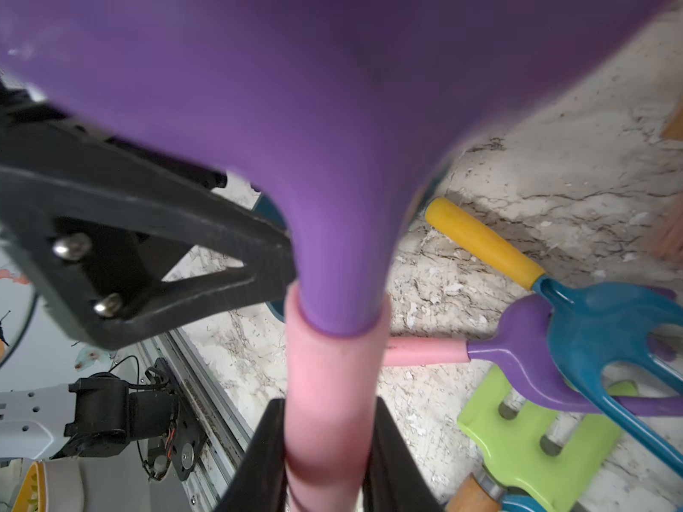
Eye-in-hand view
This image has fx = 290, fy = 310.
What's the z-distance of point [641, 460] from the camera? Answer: about 184 mm
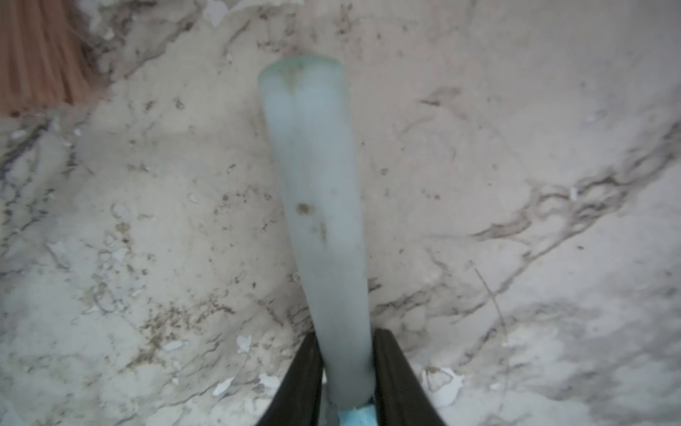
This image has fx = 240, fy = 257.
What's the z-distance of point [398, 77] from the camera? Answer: about 78 mm
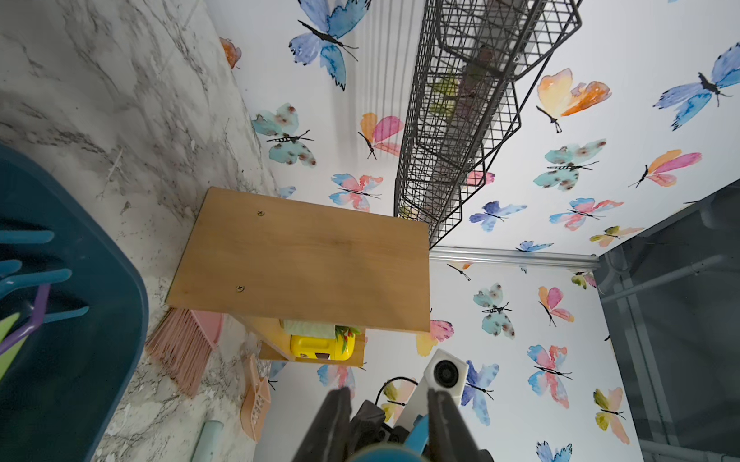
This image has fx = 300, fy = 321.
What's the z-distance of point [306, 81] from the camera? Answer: about 482 mm
